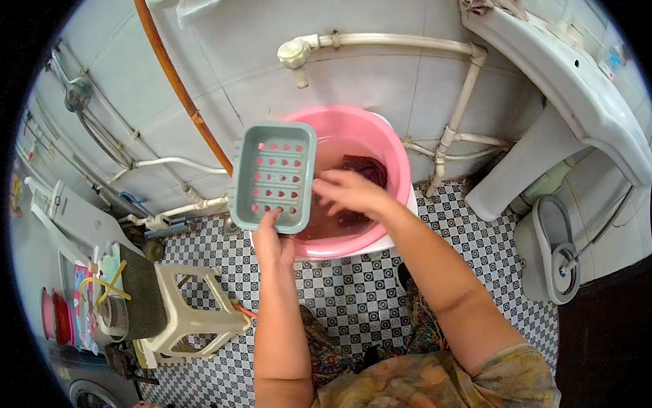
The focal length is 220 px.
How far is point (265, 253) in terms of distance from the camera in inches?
11.52

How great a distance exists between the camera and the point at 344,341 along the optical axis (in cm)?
66.1

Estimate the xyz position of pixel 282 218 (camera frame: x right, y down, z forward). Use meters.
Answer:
(-0.078, 0.026, 0.383)

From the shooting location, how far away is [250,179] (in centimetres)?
37.2

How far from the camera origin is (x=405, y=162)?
406 millimetres

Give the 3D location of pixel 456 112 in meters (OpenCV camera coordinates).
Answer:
(0.344, -0.248, 0.463)

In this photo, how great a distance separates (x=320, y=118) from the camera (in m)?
0.514

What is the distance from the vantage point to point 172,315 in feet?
1.404

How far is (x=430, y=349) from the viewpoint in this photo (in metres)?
0.297

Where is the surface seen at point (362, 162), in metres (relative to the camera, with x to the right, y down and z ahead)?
(0.082, -0.092, 0.474)

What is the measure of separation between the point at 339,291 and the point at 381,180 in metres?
0.470

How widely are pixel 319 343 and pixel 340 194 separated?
28.3 centimetres

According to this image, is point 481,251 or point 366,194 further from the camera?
point 481,251

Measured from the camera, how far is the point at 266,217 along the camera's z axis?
321 millimetres

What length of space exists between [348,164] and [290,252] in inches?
10.08

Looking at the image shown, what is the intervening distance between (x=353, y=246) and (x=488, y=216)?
2.343 ft

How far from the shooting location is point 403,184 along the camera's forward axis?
1.302ft

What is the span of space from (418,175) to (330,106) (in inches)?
20.80

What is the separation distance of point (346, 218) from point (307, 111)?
27.7cm
